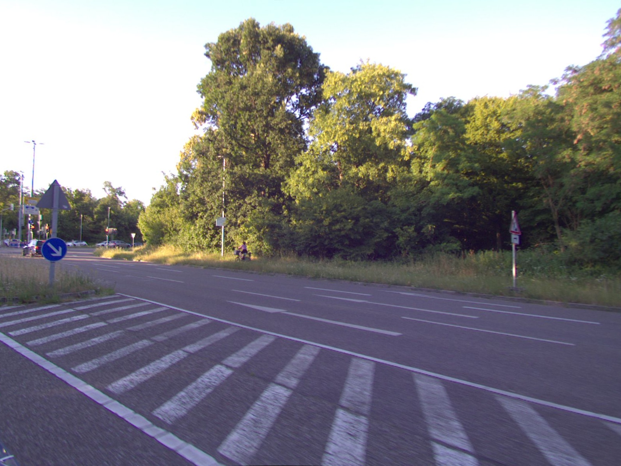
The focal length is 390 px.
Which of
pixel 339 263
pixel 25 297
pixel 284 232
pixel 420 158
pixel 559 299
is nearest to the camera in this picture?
pixel 25 297

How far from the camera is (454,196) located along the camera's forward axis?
81.9 ft

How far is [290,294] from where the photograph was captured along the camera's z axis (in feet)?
40.6

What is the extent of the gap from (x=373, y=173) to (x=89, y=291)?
77.9 feet

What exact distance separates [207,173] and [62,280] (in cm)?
2589

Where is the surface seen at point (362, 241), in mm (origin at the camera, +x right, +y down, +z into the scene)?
(3714, 602, 28382)

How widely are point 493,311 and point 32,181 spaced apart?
192 ft

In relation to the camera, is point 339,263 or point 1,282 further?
point 339,263

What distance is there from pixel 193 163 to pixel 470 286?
1319 inches

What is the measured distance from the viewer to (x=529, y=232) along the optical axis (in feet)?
96.2

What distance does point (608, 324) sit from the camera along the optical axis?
30.8 ft

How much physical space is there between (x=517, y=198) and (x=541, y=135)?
918 cm

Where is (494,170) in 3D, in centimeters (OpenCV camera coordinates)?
(1413, -469, 3105)

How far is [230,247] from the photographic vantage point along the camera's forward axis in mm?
33937

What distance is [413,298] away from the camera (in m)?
13.2

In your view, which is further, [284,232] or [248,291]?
[284,232]

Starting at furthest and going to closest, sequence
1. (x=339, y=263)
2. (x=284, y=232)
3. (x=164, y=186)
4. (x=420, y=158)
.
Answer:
(x=164, y=186) → (x=420, y=158) → (x=284, y=232) → (x=339, y=263)

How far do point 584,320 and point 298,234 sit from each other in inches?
829

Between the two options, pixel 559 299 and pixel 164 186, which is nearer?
pixel 559 299

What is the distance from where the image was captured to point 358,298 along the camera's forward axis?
12.6 metres

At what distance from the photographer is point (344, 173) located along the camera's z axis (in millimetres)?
30731

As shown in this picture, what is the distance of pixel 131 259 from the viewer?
33.2 metres

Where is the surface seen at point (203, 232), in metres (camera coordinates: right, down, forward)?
(-9.86, -0.03, 34.89)
